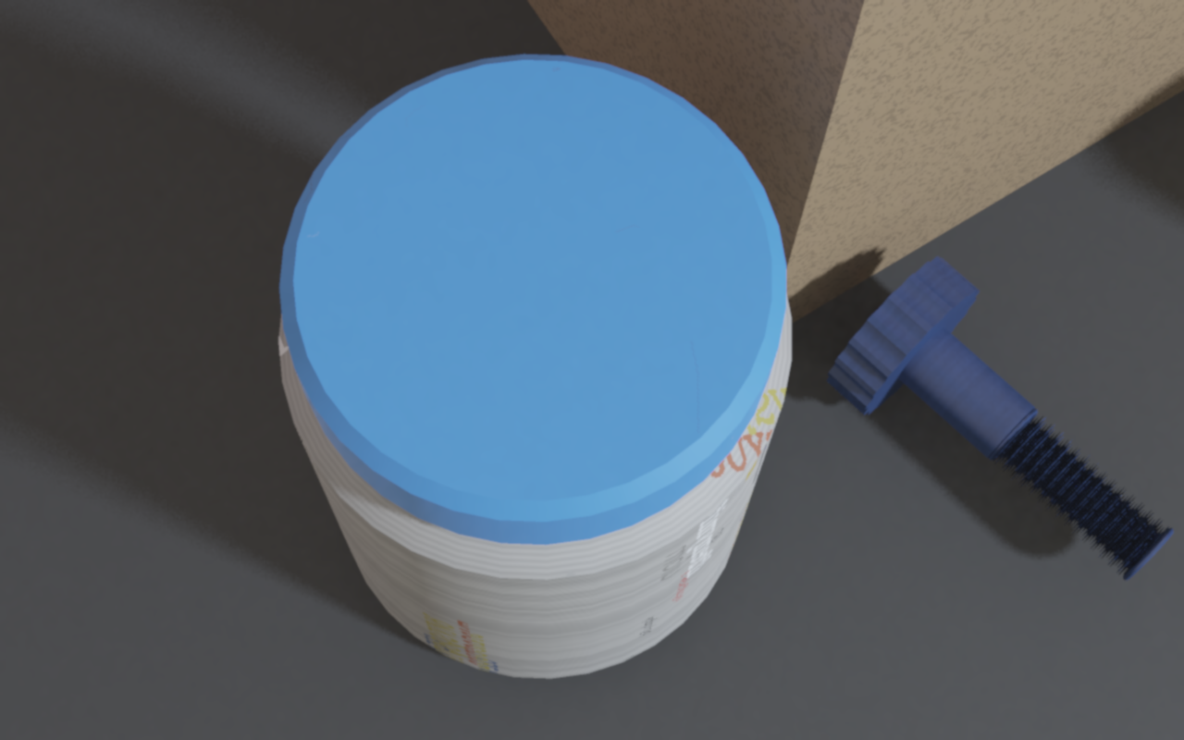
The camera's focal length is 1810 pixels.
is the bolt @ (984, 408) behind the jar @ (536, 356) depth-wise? yes
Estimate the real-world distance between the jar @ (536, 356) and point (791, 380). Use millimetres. The straight-line distance between the jar @ (536, 356) and point (791, 380) is 109 mm.
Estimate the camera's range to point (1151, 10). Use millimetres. The depth at point (1151, 10) is 288 mm.
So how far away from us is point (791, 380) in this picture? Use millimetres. From where the picture was taken, point (791, 380) is about 322 mm away.
